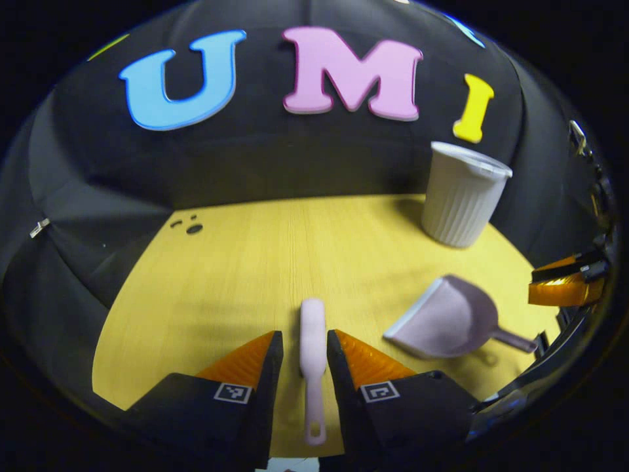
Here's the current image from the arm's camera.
Under 73 centimeters from the camera, the yellow table seen at (246, 263)? (yes/no) Answer: yes
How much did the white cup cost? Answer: The photo doesn't show what the cup cost.
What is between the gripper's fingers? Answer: A pale pinkish brush-like tool
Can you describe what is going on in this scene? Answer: A fisheye view shows a gripper with orange and black fingers over a yellow wood-look table, with a pale brush-like tool between the fingers. A matching dustpan and a white ribbed cup are on the right side of the table. Behind them is a black covering with the colourful letters U, M and I on it.
Looking at this photo, what's the depth of the spot at (163, 354)? Answer in a sentence. Answer: It's 23.7 centimeters away.
How much distance separates the camera from the bin seen at (462, 196)? Tell me briefly. Answer: Close to 36.6 centimeters.
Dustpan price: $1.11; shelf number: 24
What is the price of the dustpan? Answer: $1.11
